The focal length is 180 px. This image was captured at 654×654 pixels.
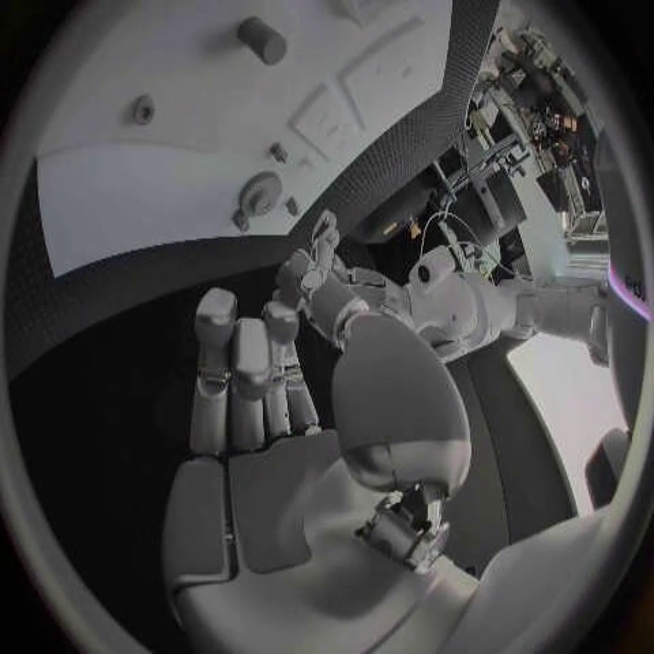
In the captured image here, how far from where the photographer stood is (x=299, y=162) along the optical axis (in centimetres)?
21.2

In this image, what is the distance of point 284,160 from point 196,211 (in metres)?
0.111

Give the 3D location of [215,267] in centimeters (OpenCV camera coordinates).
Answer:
(-20.1, -8.9, 31.0)

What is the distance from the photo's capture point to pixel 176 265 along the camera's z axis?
0.216 metres

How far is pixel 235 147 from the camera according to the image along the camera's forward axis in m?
0.135

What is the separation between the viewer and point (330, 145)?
20.5 centimetres

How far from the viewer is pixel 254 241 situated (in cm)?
33.4

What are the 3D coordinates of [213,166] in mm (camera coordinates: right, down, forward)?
(-107, -126, 137)

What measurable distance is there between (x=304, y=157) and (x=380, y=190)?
1.281 feet

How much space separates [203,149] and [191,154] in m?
0.012

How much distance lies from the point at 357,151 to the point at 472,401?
252.3cm

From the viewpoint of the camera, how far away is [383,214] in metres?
1.242

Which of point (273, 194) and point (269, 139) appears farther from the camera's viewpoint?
point (273, 194)

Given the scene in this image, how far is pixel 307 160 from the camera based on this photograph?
0.217m

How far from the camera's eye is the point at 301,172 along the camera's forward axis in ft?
0.769

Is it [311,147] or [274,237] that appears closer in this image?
[311,147]

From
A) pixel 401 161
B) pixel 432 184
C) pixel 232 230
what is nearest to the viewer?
pixel 232 230

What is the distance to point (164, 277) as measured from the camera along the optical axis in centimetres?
21.2

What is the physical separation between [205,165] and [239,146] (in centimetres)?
3.6

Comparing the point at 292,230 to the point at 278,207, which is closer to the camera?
the point at 278,207

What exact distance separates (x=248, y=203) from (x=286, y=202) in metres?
0.092

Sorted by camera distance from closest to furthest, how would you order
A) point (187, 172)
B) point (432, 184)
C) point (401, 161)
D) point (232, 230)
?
point (187, 172), point (232, 230), point (401, 161), point (432, 184)

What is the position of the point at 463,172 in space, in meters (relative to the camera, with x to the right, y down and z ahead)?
(0.848, -0.734, 0.750)
